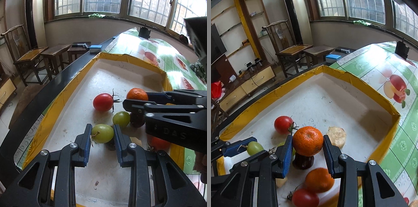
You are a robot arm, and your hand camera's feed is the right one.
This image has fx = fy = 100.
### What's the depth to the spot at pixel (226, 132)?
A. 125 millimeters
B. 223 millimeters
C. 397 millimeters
A

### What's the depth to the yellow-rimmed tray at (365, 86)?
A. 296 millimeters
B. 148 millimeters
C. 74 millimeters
B

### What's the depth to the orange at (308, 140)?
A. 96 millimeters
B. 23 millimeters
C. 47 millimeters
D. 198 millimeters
A

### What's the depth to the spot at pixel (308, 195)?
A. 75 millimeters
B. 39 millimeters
A

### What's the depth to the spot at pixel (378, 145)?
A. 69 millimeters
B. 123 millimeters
B

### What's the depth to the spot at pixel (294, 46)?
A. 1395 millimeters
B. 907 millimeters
A

